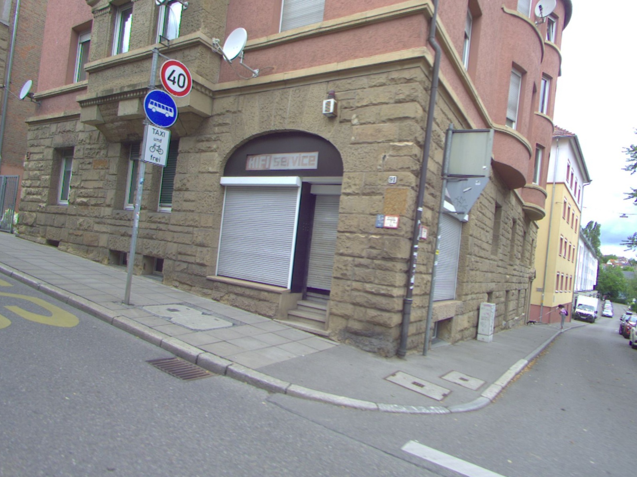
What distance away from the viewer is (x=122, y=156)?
10.8 m

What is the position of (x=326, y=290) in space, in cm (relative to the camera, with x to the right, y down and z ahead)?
(16, 98, 769)

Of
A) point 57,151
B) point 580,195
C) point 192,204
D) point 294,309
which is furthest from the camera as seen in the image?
point 580,195

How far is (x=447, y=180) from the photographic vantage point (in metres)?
7.03

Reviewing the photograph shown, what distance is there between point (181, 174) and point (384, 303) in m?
5.85

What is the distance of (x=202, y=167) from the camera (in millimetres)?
8968

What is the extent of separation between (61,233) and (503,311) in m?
15.3

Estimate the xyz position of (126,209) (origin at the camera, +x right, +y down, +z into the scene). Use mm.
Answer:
(-5177, -738, 10948)

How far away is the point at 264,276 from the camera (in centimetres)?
797

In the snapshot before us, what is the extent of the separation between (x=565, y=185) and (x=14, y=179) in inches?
1366

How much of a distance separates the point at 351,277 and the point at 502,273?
9.87m

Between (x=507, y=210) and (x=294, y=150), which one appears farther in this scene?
(x=507, y=210)

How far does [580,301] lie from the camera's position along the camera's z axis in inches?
1928

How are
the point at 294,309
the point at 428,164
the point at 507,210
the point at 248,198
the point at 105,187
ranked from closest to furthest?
the point at 428,164, the point at 294,309, the point at 248,198, the point at 105,187, the point at 507,210

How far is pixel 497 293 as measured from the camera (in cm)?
1353

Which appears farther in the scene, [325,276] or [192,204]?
[192,204]

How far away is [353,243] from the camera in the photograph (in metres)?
6.62

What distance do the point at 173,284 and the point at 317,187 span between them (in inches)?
162

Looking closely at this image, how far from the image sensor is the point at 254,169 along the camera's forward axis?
8270 mm

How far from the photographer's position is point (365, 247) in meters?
6.48

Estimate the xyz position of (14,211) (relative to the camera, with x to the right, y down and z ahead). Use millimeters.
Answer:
(-11070, -923, 15017)

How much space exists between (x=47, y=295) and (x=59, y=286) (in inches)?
10.8
